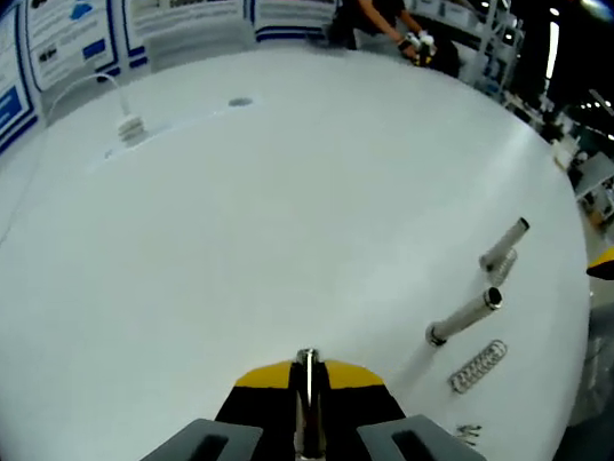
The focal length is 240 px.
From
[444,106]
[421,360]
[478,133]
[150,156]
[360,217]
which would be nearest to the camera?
[421,360]

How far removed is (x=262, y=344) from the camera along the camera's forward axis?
0.403 feet

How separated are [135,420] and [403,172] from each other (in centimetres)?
31.2

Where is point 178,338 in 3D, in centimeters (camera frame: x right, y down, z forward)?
(-7.5, 6.2, 11.8)

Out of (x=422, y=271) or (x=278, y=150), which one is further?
(x=278, y=150)

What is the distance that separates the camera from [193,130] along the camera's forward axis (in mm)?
269

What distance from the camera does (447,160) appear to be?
11.18 inches

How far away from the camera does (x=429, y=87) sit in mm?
633

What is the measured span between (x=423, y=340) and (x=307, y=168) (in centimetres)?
17.7

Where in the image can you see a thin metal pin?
(307, 399)

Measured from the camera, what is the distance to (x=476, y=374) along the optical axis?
0.358ft

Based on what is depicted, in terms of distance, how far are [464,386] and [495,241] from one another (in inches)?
6.20

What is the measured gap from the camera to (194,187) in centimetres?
20.0

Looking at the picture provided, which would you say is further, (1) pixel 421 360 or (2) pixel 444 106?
(2) pixel 444 106

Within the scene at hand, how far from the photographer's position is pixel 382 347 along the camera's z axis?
0.127 meters

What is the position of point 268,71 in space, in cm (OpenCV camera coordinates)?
(-9.0, -38.7, 49.2)

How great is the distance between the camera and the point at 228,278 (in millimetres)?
147

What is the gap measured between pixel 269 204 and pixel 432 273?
13.9 cm
